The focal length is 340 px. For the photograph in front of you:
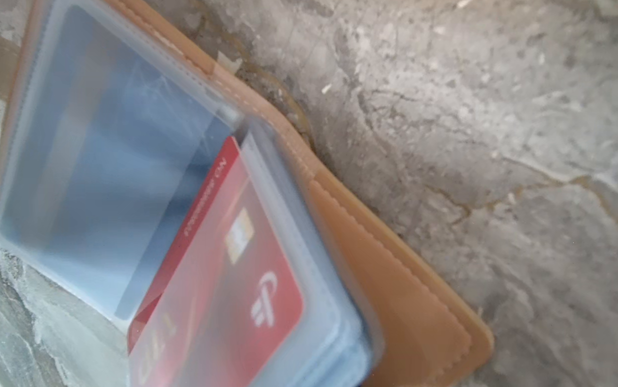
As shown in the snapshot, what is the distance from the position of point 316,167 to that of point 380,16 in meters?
0.040

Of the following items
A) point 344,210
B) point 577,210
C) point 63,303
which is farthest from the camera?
point 63,303

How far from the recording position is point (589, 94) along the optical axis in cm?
6.2

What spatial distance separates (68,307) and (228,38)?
15.5 cm

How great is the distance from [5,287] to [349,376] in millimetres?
245

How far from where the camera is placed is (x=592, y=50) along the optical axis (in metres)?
0.061

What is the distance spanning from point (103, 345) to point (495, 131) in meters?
0.186

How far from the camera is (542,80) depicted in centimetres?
6.6

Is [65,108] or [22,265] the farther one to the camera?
[22,265]

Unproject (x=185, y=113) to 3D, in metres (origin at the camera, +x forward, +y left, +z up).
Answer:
(0.095, 0.033, 0.020)

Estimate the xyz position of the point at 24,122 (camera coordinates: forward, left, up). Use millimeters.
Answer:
(106, 82, 19)

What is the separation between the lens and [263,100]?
0.340 ft

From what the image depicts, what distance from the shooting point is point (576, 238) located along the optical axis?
0.216 feet

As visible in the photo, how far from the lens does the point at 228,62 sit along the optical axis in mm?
109

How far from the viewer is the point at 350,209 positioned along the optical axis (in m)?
0.089

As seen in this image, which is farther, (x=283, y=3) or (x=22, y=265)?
(x=22, y=265)

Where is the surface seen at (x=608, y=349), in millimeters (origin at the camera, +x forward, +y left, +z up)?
(65, -63, -31)

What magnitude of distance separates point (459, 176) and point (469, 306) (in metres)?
0.030

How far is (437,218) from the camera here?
81 millimetres

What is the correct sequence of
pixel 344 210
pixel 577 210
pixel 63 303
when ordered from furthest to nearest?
pixel 63 303, pixel 344 210, pixel 577 210

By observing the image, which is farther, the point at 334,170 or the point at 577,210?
the point at 334,170

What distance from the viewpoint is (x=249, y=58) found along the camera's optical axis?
105 mm

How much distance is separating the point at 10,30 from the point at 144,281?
0.490ft
